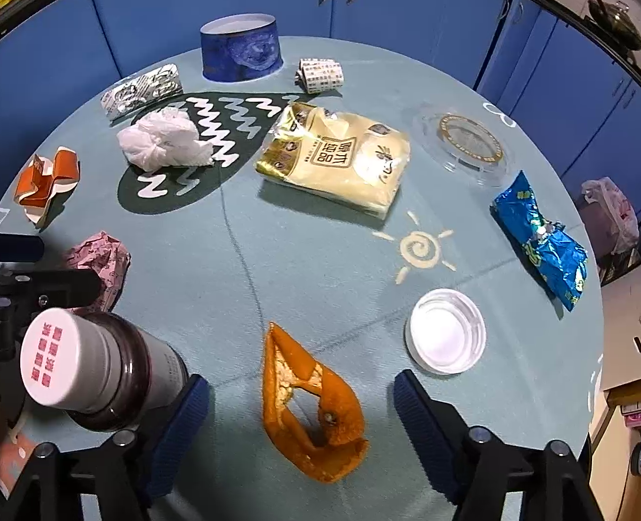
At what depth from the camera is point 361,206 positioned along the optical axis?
15.8 cm

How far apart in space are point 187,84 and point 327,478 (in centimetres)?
32.3

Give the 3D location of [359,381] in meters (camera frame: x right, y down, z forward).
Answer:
(0.018, 0.053, 0.126)

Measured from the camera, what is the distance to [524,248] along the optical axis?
0.524 feet

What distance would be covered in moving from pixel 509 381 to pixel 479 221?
0.326 feet

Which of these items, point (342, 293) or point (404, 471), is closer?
point (404, 471)

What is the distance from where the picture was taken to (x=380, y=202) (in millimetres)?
151

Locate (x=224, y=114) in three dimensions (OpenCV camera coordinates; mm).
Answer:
(-73, -117, 213)

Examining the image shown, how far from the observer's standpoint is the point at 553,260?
0.144 metres

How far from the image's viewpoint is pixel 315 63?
0.221m

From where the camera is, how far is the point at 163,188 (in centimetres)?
17.3

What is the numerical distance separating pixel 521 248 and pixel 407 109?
146mm

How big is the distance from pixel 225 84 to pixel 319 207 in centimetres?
17.2

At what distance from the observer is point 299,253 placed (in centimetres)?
15.5

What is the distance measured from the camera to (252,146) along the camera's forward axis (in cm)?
19.4

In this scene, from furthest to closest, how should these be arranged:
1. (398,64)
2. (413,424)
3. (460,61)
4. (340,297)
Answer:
(460,61) → (398,64) → (340,297) → (413,424)

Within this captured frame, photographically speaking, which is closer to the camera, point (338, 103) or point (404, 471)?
point (404, 471)

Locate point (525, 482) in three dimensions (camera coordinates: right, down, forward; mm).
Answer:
(55, 54, 49)

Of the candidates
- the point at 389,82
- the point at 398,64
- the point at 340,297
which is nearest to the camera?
the point at 340,297

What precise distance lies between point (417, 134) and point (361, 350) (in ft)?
0.557

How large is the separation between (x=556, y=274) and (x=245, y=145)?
0.217 m

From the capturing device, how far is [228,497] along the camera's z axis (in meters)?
0.096

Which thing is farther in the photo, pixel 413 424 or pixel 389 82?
pixel 389 82
